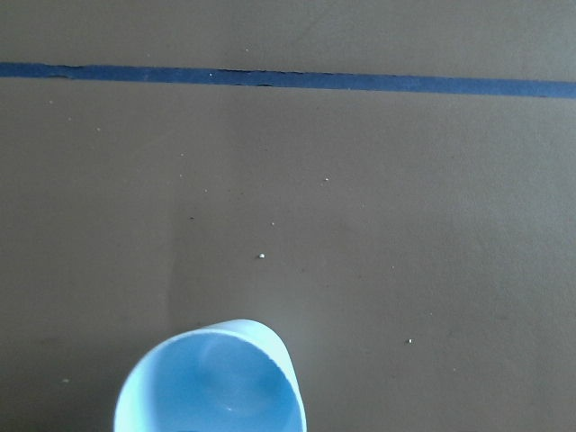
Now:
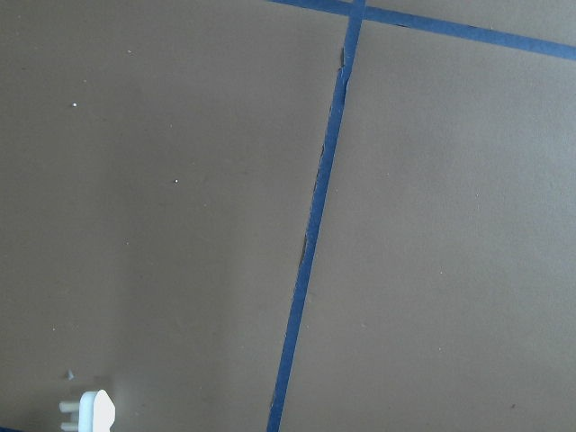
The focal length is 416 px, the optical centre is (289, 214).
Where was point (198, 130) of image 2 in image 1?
[429, 268]
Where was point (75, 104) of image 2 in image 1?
[262, 255]
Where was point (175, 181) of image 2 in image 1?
[407, 340]
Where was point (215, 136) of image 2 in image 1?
[453, 272]
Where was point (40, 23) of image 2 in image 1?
[209, 160]
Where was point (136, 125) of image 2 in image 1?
[345, 272]
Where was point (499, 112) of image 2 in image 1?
out of view
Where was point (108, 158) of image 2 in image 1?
[313, 321]
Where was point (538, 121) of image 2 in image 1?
out of view
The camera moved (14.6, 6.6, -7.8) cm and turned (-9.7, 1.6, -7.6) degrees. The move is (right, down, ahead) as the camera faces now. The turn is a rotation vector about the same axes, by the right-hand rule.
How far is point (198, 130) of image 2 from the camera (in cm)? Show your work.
Match in image 1: (429, 268)
Lens distortion: small
Corrected for the turn = (429, 268) rotated by (9.7, -1.6, 7.6) degrees = (411, 214)
Shift in x = 411 - 198 = 213 px
Pixels from centre = 411 - 289 = 122 px
Depth = (focal length * move right - pixels from centre * move ahead) / shift = (416 * 14.6 - 122 * (-7.8)) / 213 = (6073.6 - (-951.6)) / 213 = 7025.2 / 213 = 33.0 cm
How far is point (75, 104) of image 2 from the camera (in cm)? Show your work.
Match in image 1: (262, 255)
Lens distortion: small
Corrected for the turn = (262, 255) rotated by (9.7, -1.6, 7.6) degrees = (250, 180)
Shift in x = 250 - 75 = 175 px
Pixels from centre = 250 - 289 = -39 px
Depth = (focal length * move right - pixels from centre * move ahead) / shift = (416 * 14.6 - (-39) * (-7.8)) / 175 = (6073.6 - 304.2) / 175 = 5769.4 / 175 = 33.0 cm
